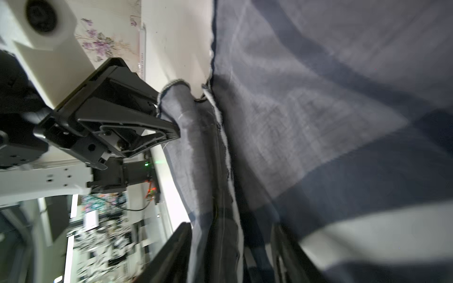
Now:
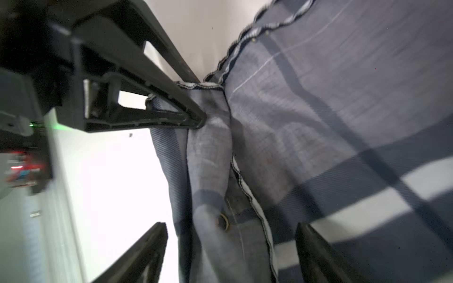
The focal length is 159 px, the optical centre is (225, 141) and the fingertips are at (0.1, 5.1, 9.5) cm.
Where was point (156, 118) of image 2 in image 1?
[151, 139]
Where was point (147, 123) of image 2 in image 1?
[150, 144]
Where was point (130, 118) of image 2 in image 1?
[140, 144]
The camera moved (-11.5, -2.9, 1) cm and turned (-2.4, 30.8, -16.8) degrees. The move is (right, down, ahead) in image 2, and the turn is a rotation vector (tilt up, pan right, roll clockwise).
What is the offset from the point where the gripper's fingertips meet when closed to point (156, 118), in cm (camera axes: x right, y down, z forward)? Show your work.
Same point in image 1: (151, 139)
Lens distortion: small
With the camera's turn undone = (151, 139) rotated by (2.4, -30.8, 16.8) degrees = (1, 77)
Shift in x = 1 - 156 = -155 px
Pixels from centre = 1 - 225 = -224 px
Depth = (focal length · move right - pixels from centre · move ahead) / shift = (159 · (-11.5) - (-224) · 1) / (-155) = (-1828.5 - (-224)) / (-155) = -1604.5 / (-155) = 10.4 cm
Right of the camera = (x - centre x) · depth / focal length = (156 - 225) · 10.4 / 159 = -4.5 cm
Down from the camera = (y - centre y) · depth / focal length = (118 - 141) · 10.4 / 159 = -1.5 cm
Offset = (right, down, depth) - fingertips = (-4.5, -1.5, 10.4) - (0.1, 5.1, 9.5) = (-4.6, -6.6, 0.9) cm
Would the fingertips close on that exact spot? no
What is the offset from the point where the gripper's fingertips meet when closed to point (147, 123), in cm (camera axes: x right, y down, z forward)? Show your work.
Same point in image 1: (150, 144)
Lens distortion: small
With the camera's turn undone = (150, 144) rotated by (2.4, -30.8, 16.8) degrees = (-4, 84)
Shift in x = -4 - 147 = -151 px
Pixels from centre = -4 - 225 = -229 px
Depth = (focal length · move right - pixels from centre · move ahead) / shift = (159 · (-11.5) - (-229) · 1) / (-151) = (-1828.5 - (-229)) / (-151) = -1599.5 / (-151) = 10.6 cm
Right of the camera = (x - centre x) · depth / focal length = (147 - 225) · 10.6 / 159 = -5.2 cm
Down from the camera = (y - centre y) · depth / focal length = (123 - 141) · 10.6 / 159 = -1.2 cm
Offset = (right, down, depth) - fingertips = (-5.2, -1.2, 10.6) - (0.1, 5.1, 9.5) = (-5.3, -6.3, 1.1) cm
Would the fingertips close on that exact spot? no
